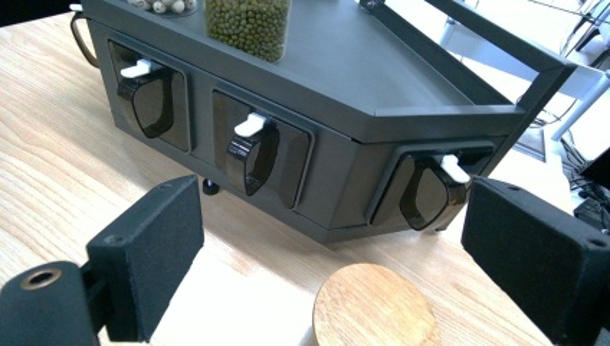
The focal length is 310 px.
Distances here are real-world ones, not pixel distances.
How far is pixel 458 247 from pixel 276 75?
9.76 inches

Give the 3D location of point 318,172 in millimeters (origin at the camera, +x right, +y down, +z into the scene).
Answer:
(11, -1, 220)

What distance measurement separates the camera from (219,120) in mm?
233

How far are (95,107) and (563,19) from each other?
10.007ft

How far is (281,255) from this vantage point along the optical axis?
27.5 cm

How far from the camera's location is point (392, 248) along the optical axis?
298mm

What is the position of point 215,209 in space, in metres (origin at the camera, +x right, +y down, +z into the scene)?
(-0.084, 0.034, 0.296)

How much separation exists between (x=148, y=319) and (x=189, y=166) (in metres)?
0.248

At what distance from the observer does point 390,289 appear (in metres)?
0.175

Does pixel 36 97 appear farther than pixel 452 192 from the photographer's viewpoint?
Yes

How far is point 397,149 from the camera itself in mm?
203

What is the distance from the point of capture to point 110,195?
28.9 centimetres

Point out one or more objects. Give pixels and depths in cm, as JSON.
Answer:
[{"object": "round wooden lid", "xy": [374, 309], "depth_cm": 16.5}]

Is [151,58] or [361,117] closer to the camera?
[361,117]

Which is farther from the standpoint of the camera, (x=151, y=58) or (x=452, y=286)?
(x=452, y=286)

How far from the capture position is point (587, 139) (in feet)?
5.789

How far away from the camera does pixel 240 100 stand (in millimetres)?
213

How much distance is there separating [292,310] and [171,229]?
191 mm
